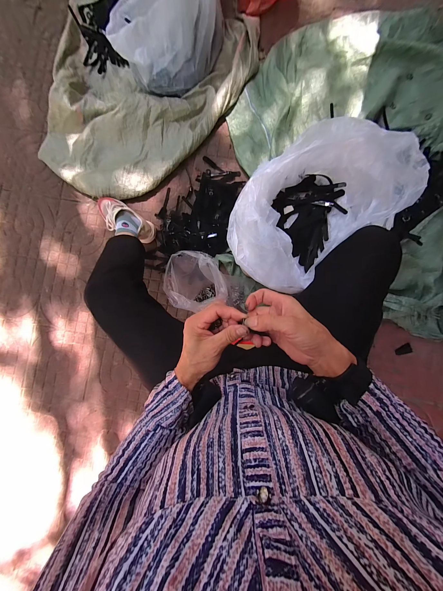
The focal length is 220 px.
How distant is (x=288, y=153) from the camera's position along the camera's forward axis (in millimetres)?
451

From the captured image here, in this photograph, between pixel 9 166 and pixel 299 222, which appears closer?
pixel 299 222

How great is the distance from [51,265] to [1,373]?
45.6 centimetres

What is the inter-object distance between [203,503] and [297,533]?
0.069 meters

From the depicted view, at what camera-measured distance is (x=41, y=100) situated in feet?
3.086

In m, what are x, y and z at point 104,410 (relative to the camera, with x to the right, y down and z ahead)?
(-0.440, 0.432, 0.825)

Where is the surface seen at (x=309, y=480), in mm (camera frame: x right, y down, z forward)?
(69, 145, 171)

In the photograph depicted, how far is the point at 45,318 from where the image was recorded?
2.791ft

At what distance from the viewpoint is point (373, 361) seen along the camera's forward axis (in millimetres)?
778

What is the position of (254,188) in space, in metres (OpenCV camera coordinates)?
(0.068, -0.223, 0.454)

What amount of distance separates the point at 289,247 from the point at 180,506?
430 millimetres

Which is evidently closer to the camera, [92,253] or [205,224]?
[205,224]

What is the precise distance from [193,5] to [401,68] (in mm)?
776

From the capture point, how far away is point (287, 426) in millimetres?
214

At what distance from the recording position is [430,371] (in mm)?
773

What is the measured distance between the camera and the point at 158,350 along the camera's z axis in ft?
1.699

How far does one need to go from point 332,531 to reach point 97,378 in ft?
2.897

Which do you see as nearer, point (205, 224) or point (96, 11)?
point (205, 224)

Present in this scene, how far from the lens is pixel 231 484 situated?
178mm

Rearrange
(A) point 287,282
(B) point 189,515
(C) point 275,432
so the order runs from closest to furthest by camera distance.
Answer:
(B) point 189,515 < (C) point 275,432 < (A) point 287,282

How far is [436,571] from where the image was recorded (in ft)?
0.401

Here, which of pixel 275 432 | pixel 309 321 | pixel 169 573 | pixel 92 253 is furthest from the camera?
pixel 92 253

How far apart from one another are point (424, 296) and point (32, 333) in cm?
141.1
